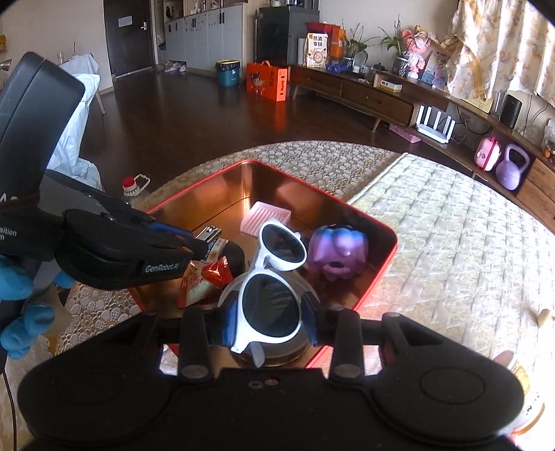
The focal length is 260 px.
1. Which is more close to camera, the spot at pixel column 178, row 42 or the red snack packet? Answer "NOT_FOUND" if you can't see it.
the red snack packet
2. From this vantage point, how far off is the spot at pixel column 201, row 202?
approximately 0.260 m
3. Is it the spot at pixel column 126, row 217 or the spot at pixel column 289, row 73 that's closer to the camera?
the spot at pixel column 126, row 217
